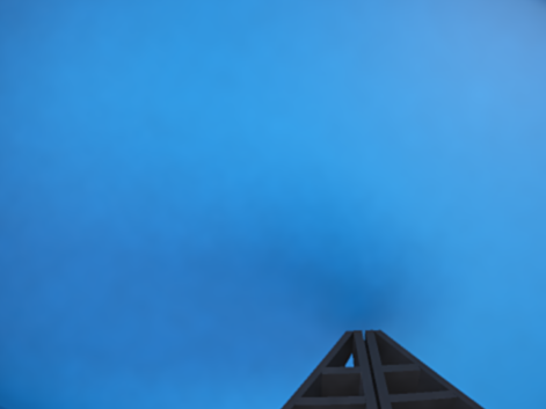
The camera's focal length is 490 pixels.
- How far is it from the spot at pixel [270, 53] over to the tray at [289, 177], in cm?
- approx 2.3 cm
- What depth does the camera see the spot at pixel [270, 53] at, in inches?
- Somewhere near 3.1 in.
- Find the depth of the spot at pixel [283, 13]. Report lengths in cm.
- Roughly 7.5 cm from the viewpoint.
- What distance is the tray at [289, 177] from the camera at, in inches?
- Roughly 3.5 in.
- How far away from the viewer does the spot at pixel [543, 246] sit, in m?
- That's 0.095 m.
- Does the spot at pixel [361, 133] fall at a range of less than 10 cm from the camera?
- yes
